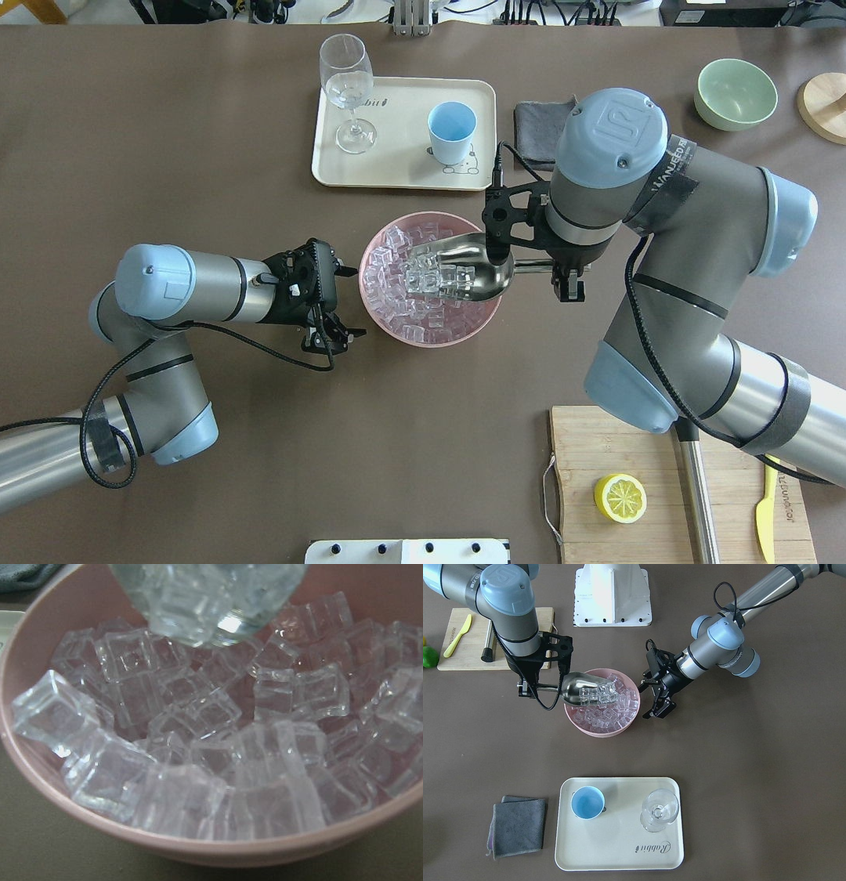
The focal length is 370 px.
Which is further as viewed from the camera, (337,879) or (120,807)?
(337,879)

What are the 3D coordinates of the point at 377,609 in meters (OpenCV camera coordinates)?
(0.092, -0.063, 0.202)

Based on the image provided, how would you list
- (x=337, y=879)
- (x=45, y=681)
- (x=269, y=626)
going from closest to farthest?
(x=45, y=681)
(x=337, y=879)
(x=269, y=626)

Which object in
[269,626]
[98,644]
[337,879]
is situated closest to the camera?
[337,879]

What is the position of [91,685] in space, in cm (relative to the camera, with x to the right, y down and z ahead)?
(-6.1, -1.9, 18.9)

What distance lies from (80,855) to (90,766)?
8.2 cm

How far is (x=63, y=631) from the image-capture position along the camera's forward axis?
0.19m

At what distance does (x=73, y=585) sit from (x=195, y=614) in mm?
78

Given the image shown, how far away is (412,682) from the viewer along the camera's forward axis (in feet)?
0.47

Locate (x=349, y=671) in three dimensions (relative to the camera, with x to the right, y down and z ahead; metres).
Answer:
(0.075, -0.028, 0.199)

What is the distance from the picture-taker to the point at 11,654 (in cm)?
15.9

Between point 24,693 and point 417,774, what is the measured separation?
15.3cm

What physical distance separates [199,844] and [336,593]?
174 mm

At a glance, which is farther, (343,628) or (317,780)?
(343,628)

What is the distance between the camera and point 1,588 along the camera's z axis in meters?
0.37

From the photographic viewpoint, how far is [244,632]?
0.16 meters

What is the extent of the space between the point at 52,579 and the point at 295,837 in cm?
37.9

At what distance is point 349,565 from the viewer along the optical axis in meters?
0.20

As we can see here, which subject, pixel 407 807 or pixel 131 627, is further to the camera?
pixel 131 627

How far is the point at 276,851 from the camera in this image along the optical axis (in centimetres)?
10.3

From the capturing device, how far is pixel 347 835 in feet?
0.34

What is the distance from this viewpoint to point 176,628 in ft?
0.53
